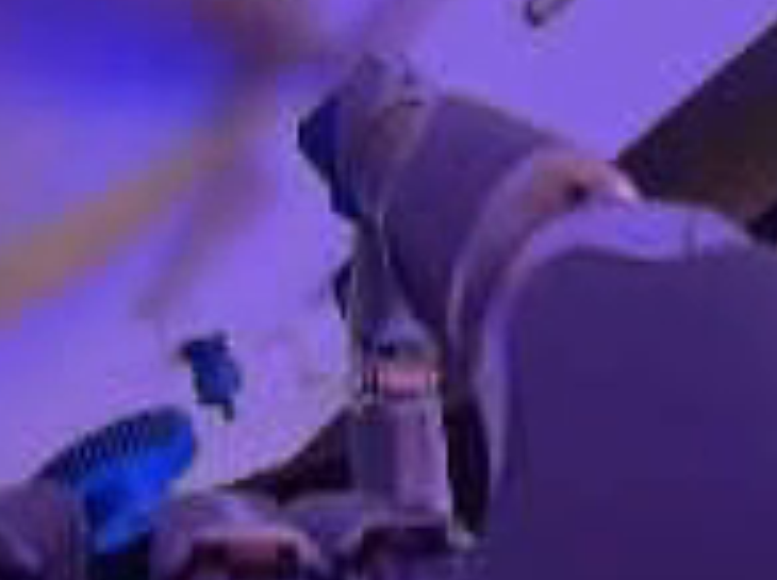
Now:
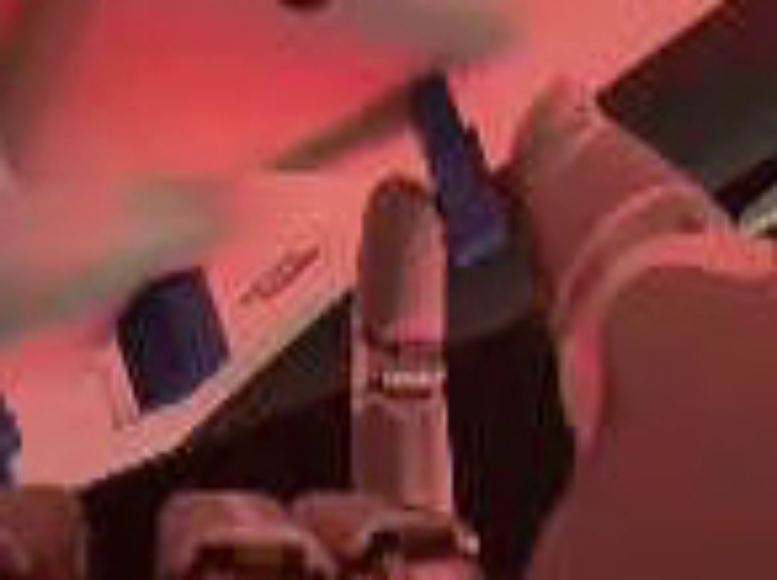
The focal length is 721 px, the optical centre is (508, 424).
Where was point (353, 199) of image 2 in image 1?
hidden
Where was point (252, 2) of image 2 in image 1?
[507, 25]
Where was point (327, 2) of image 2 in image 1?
[542, 30]
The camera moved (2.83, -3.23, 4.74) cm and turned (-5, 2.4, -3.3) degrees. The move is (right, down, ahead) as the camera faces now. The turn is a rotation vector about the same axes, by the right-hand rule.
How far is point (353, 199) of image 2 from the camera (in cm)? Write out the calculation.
Same point in image 1: hidden, so can't triangulate
Estimated depth ≈ 15.8 cm
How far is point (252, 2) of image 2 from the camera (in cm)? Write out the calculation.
Same point in image 1: (507, 25)
Lens distortion: too large to triangulate
Estimated depth ≈ 7.6 cm
